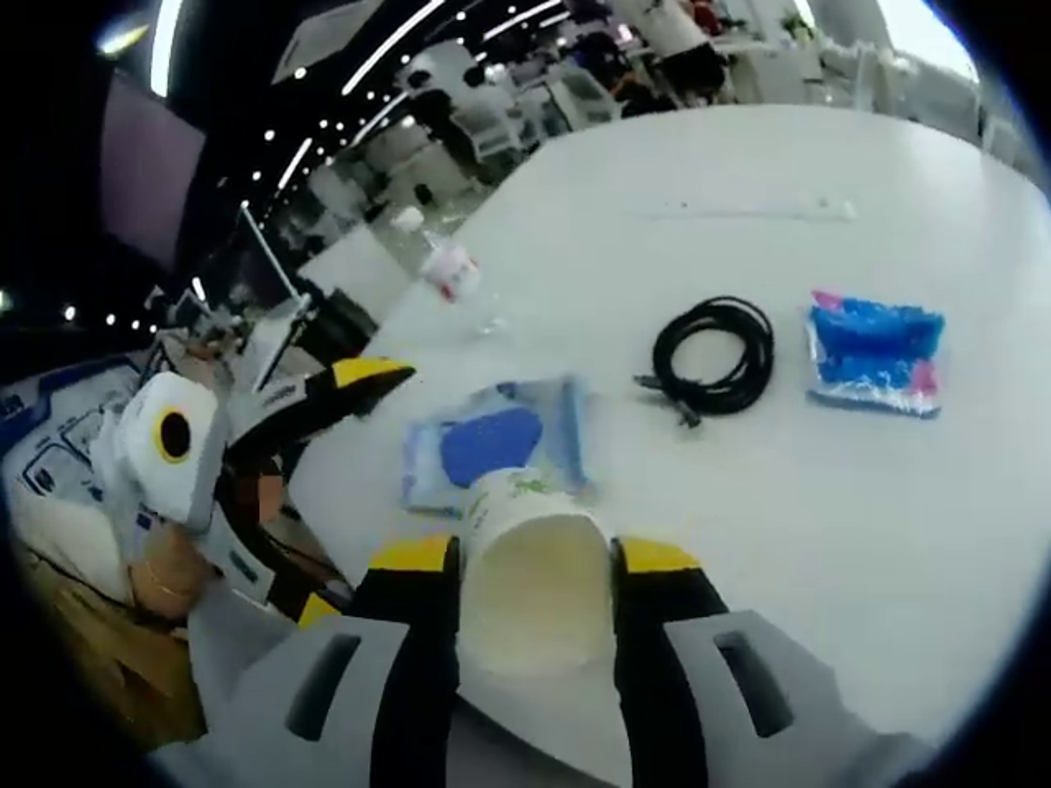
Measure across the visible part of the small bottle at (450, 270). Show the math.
Actual size ≈ 5.2 cm
Opposite edges: (434, 286), (469, 253)
Size in pixels = sqrt((469 - 434)^2 + (286 - 253)^2) = 48 px
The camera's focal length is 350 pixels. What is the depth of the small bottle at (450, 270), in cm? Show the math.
Distance = focal length * actual size / size in pixels = 350 * 5.2 / 48 = 37.9 cm
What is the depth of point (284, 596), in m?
0.11
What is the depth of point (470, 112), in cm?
212.1
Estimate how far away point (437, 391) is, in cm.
40.8
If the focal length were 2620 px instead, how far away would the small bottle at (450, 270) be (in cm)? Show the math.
Distance = focal length * actual size / size in pixels = 2620 * 5.2 / 48 = 283.8 cm
